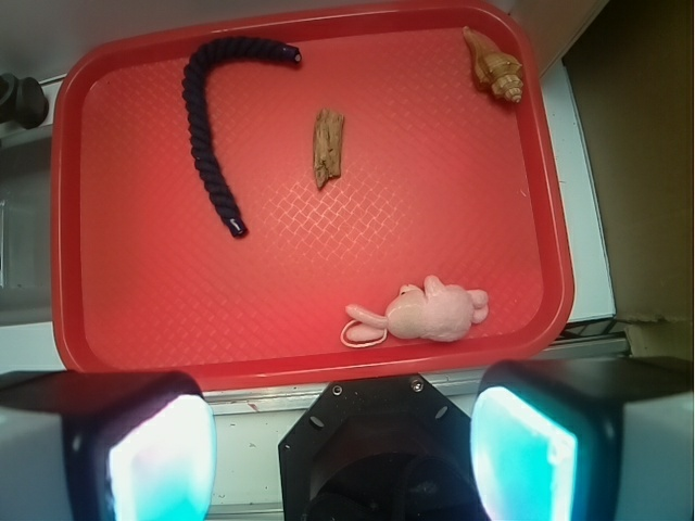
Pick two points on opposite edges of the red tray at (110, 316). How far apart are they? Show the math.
Actual size ≈ 40.7 cm
Edges: (53, 223), (554, 173)
Size in pixels = √((554 − 53)² + (223 − 173)²) = 503 px
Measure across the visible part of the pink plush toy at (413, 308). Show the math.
Actual size ≈ 10.7 cm
Edges: (346, 309), (487, 308)
Size in pixels = √((487 − 346)² + (309 − 308)²) = 141 px
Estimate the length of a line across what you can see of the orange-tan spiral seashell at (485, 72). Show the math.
Actual size ≈ 3.1 cm
Edges: (476, 85), (501, 51)
Size in pixels = √((501 − 476)² + (85 − 51)²) = 42 px
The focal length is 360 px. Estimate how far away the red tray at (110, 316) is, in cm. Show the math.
Distance from the camera = focal length × actual size ÷ size in pixels = 360 × 40.7 ÷ 503 = 29.1 cm
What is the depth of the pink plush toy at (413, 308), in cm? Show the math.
Distance from the camera = focal length × actual size ÷ size in pixels = 360 × 10.7 ÷ 141 = 27.3 cm
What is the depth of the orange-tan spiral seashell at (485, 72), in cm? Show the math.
Distance from the camera = focal length × actual size ÷ size in pixels = 360 × 3.1 ÷ 42 = 26.6 cm
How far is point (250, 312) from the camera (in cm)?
28.4
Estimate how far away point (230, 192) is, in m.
0.291
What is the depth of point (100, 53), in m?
0.300
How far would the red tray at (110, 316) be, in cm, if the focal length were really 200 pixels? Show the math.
Distance from the camera = focal length × actual size ÷ size in pixels = 200 × 40.7 ÷ 503 = 16.2 cm
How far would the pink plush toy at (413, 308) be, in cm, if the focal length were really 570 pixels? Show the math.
Distance from the camera = focal length × actual size ÷ size in pixels = 570 × 10.7 ÷ 141 = 43.3 cm
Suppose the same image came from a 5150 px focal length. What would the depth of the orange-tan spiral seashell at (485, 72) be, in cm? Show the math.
Distance from the camera = focal length × actual size ÷ size in pixels = 5150 × 3.1 ÷ 42 = 380.1 cm
